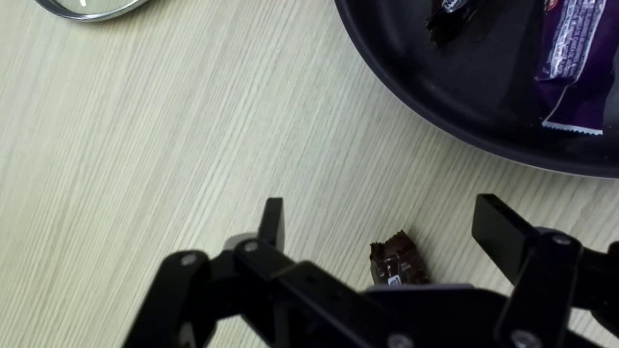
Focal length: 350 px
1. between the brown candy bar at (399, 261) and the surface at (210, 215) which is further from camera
the surface at (210, 215)
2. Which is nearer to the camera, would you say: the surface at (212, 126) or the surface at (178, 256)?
the surface at (178, 256)
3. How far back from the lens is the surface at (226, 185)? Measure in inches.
about 11.1 inches
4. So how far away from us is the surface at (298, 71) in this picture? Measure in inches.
about 10.6 inches
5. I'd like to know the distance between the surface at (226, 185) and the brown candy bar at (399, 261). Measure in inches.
about 5.7 inches
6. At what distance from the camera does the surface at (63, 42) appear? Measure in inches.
about 14.0 inches
